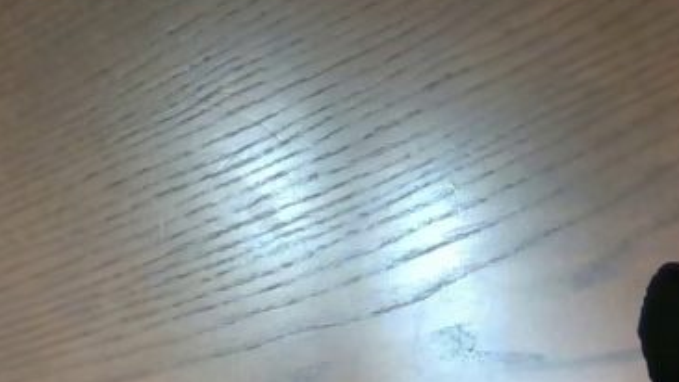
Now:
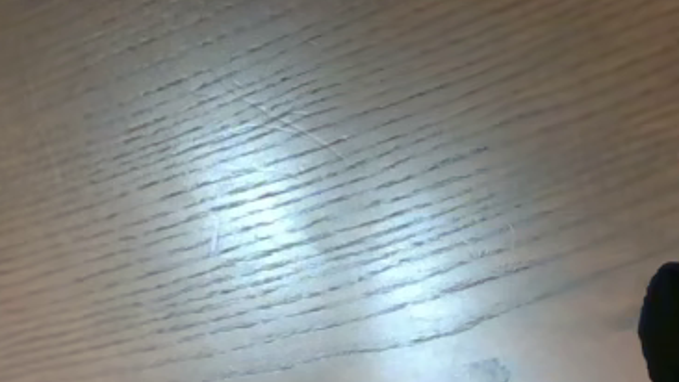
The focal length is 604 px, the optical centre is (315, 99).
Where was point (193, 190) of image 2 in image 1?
[134, 177]
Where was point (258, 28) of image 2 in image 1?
[173, 10]
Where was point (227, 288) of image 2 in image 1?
[182, 272]
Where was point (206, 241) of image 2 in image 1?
[155, 228]
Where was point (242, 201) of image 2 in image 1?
[183, 184]
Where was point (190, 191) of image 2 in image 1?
[131, 179]
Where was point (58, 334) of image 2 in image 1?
[28, 330]
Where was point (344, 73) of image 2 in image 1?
[264, 47]
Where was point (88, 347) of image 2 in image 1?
[58, 341]
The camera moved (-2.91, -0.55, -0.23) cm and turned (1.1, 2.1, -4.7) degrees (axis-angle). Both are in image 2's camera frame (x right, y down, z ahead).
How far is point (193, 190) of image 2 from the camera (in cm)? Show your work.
In image 1: (134, 177)
Lens distortion: small
Corrected for the turn = (134, 177) rotated by (-1.1, -2.1, 4.7) degrees = (103, 174)
Shift in x = 103 - 193 = -90 px
Pixels from centre = 103 - 315 = -212 px
Depth = (focal length * move right - pixels from centre * move ahead) / shift = (604 * (-2.91) - (-212) * (-0.23)) / (-90) = (-1757.64 - 48.76) / (-90) = -1806.4 / (-90) = 20.1 cm
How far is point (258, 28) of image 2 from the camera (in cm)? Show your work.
In image 1: (173, 10)
Lens distortion: small
Corrected for the turn = (173, 10) rotated by (-1.1, -2.1, 4.7) degrees = (157, 9)
Shift in x = 157 - 258 = -101 px
Pixels from centre = 157 - 315 = -158 px
Depth = (focal length * move right - pixels from centre * move ahead) / shift = (604 * (-2.91) - (-158) * (-0.23)) / (-101) = (-1757.64 - 36.34) / (-101) = -1793.98 / (-101) = 17.8 cm
